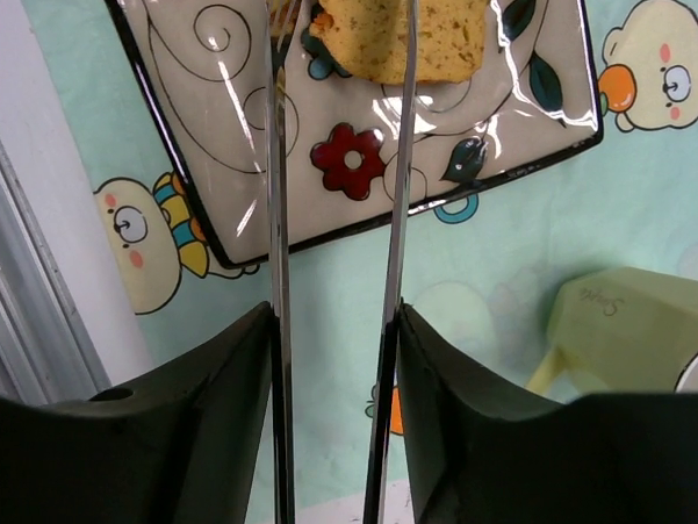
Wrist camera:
Question: How much distance separates the camera from the bread near column 388, row 30 (centimetres)? Leave out the unit.
Answer: 20.4

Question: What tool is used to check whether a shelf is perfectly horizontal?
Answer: A spirit level.

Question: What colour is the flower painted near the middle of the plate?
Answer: The flower is dark red.

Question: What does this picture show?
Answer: A gripper with two thin metal fingers is above a decorated plate holding a piece of bread, with a pale green cup nearby on a cartoon-patterned tablecloth.

Question: Between the spot at pixel column 208, row 327 and the bread near column 388, row 30, what's the distance (centimetres)? Leave out the unit.
Answer: 17.9

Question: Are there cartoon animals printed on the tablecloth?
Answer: Yes, there are.

